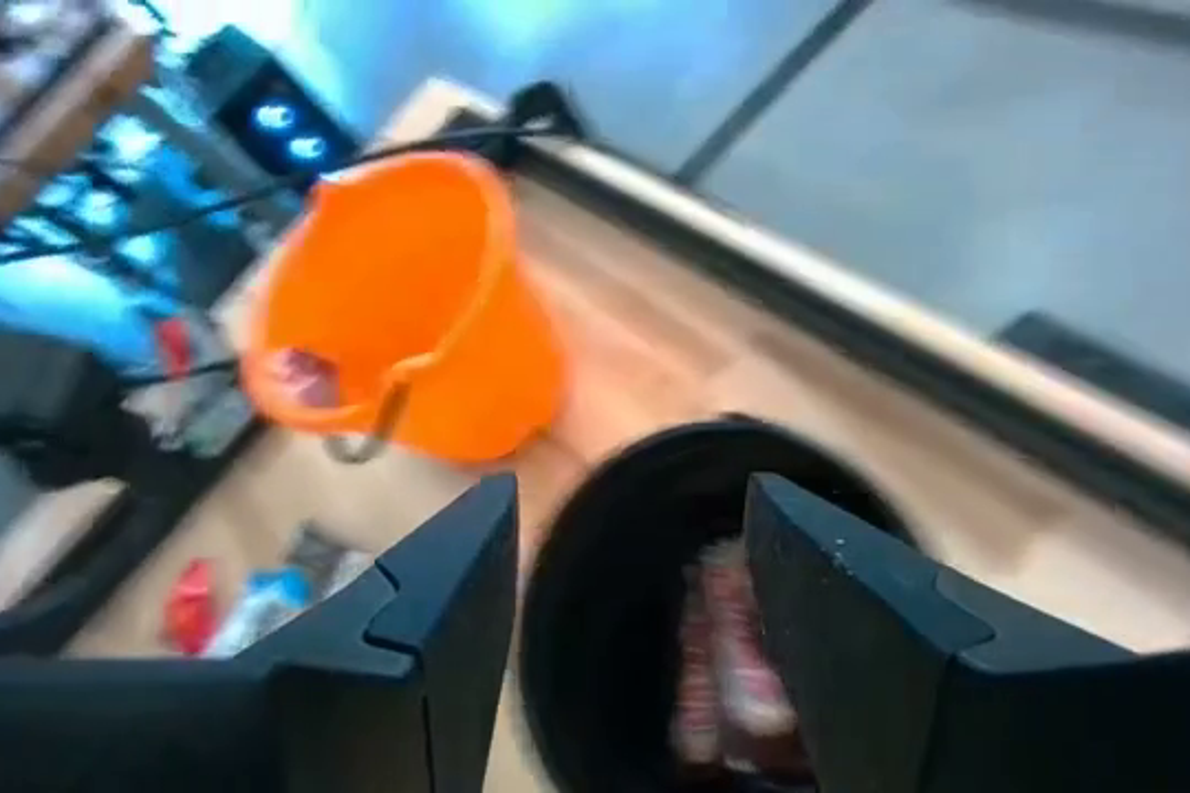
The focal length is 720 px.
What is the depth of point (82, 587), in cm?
54.6
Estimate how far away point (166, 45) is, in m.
1.315
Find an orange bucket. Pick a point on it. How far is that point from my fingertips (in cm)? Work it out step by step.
Where the fingertips would meet: pixel (652, 513), depth ≈ 10.9 cm
Orange bucket: pixel (397, 296), depth ≈ 46.3 cm
Ahead = object depth - fingertip depth = 46.3 - 10.9 = 35.4 cm
Right of the fingertips ≈ -13.0 cm
Down from the fingertips ≈ -8.0 cm
Straight-line distance = sqrt(ahead^2 + right^2 + down^2) = sqrt(35.4^2 + (-13.0)^2 + (-8.0)^2) = 38.6 cm
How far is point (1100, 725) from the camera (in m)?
0.044
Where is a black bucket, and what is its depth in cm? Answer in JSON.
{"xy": [657, 505], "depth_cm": 29.6}
